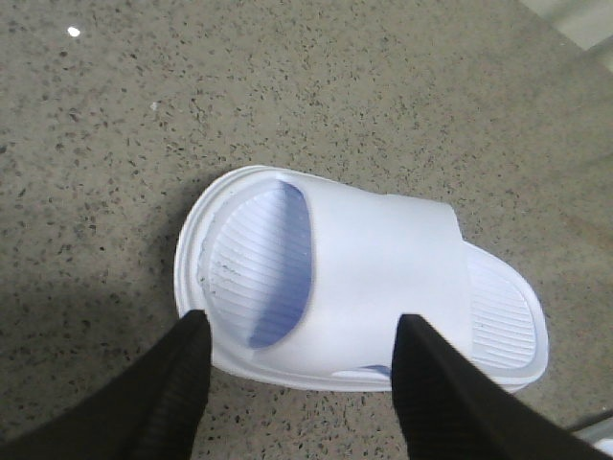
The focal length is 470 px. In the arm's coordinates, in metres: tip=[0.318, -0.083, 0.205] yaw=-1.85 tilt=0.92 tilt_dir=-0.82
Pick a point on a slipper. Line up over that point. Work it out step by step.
Slipper: pixel (303, 267)
Spot straight below the gripper: (169, 366)
Gap right in the image ~ 0.037 m
Gap up in the image ~ 0.038 m
Image right, in the arm's axes = (cos(yaw), sin(yaw)) = (cos(-1.85), sin(-1.85)) = (-0.276, -0.961)
Image up, in the arm's axes = (-sin(yaw), cos(yaw)) = (0.961, -0.276)
Move = gap right * image right + gap up * image up = 0.037 * (-0.276, -0.961) + 0.038 * (0.961, -0.276) = (0.026, -0.046) m
Target = tip + move = (0.318, -0.083) + (0.026, -0.046) = (0.344, -0.129) m
Length of the move = sqrt(0.026**2 + (-0.046)**2) = 0.053 m
Lined up before moving (within 0.02 m)? 0.053 >= 0.02, so no
